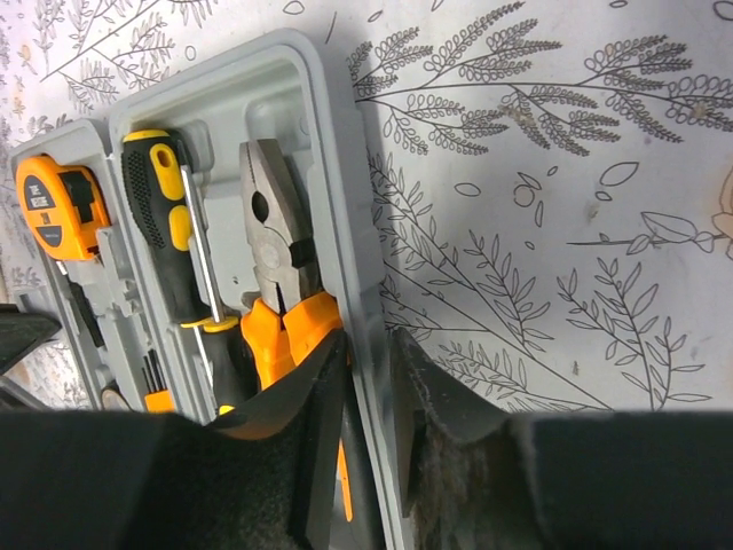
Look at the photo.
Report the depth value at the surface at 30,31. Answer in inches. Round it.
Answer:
10 inches
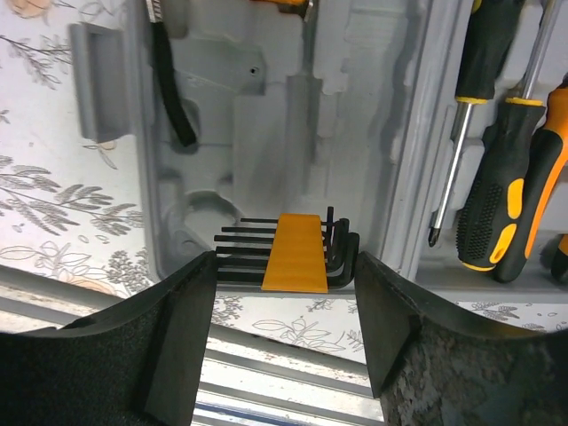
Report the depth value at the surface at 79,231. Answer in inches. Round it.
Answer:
7 inches
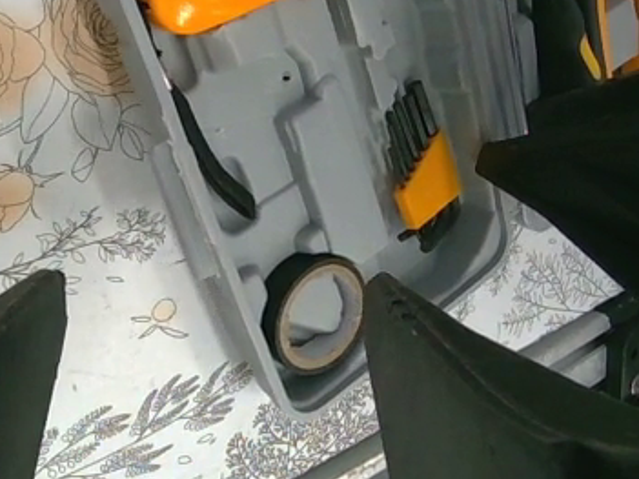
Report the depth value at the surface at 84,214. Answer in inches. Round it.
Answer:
8 inches
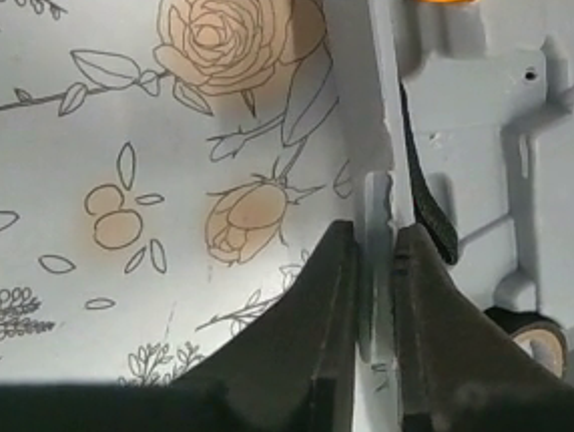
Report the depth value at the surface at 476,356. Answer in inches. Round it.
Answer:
3 inches
